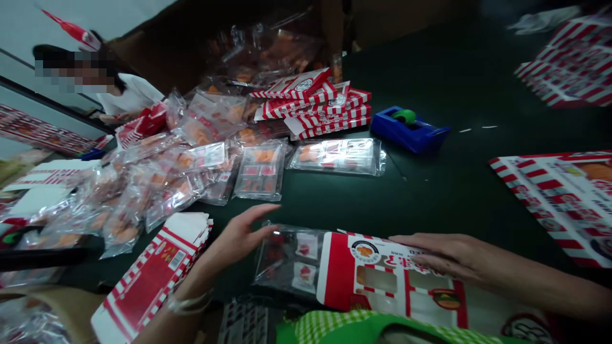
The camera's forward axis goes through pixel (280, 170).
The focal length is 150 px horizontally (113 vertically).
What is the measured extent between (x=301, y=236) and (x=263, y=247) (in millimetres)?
90

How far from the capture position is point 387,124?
0.352m

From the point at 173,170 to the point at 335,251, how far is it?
53.4 centimetres

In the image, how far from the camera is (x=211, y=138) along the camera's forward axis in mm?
530

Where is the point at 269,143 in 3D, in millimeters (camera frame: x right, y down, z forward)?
(-36, -115, 477)

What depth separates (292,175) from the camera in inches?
15.09

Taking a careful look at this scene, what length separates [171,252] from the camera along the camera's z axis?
1.117 feet

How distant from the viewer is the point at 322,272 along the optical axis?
232mm

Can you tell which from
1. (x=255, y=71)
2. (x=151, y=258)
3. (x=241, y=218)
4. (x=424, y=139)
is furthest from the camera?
(x=255, y=71)

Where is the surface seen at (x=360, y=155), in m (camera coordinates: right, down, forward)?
(0.200, -0.051, 0.377)

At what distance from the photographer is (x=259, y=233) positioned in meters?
0.240

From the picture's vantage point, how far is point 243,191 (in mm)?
417

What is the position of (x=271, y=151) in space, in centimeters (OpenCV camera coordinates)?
(-2.8, -7.7, 45.3)

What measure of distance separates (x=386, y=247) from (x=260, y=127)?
537 millimetres

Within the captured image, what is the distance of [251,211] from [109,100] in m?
1.516

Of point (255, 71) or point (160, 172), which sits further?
point (255, 71)

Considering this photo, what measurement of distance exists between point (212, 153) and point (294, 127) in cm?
30.1

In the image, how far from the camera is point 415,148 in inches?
12.99

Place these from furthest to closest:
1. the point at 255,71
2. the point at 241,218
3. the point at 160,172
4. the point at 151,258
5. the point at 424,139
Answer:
the point at 255,71, the point at 160,172, the point at 151,258, the point at 424,139, the point at 241,218

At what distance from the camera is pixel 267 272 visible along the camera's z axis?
283 millimetres

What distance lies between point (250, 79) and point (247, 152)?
382 millimetres

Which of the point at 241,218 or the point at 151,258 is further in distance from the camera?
the point at 151,258
